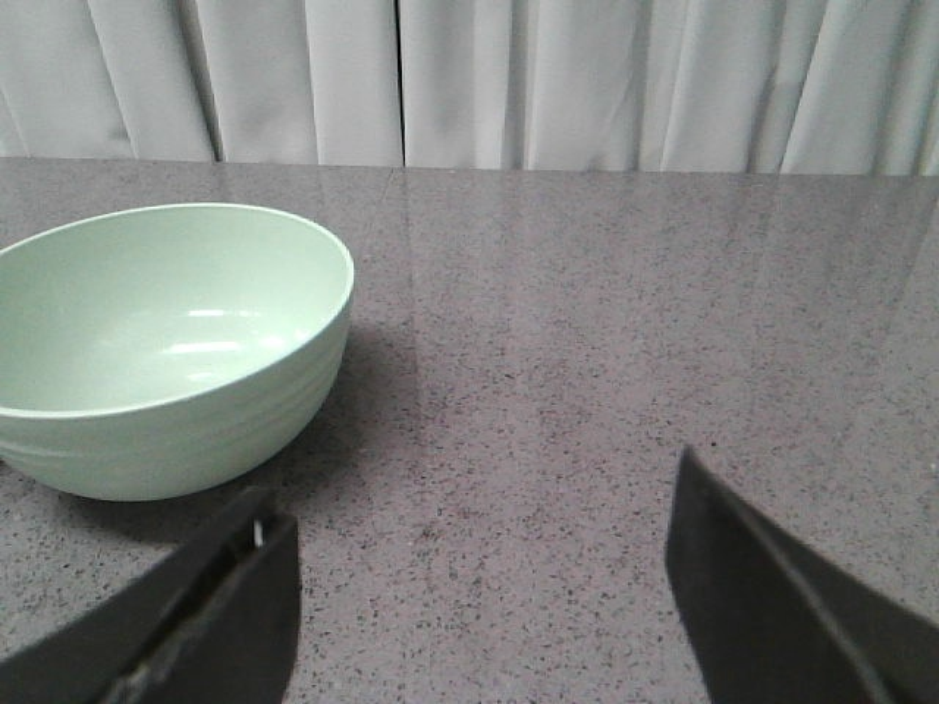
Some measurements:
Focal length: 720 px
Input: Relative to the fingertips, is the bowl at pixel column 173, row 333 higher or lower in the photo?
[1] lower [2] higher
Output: 2
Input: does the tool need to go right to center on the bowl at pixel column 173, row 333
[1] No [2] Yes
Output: 1
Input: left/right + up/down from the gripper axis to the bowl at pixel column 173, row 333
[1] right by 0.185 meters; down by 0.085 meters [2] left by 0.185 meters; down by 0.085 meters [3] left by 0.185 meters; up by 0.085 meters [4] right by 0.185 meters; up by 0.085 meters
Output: 2
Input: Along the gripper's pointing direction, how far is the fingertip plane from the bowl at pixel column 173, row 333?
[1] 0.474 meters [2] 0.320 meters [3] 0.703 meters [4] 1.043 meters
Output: 2
